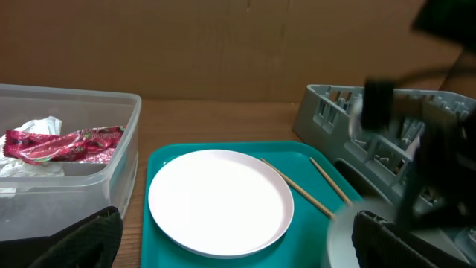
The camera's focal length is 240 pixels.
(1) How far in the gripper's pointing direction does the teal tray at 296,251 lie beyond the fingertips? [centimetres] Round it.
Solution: 12 cm
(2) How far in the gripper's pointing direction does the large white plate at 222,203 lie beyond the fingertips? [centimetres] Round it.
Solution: 18 cm
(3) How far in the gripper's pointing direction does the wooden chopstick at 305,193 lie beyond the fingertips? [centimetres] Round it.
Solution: 21 cm
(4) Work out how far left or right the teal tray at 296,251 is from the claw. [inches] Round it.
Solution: 3 in right
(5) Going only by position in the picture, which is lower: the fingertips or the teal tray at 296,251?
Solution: the teal tray at 296,251
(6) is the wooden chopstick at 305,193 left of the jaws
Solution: nope
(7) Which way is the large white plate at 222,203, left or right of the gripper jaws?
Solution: left
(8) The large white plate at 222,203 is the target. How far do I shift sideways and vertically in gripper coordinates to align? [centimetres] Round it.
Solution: 2 cm left, 15 cm down
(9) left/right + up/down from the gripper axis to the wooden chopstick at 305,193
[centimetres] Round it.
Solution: 10 cm right, 17 cm down
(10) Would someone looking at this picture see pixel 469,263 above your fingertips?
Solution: nope
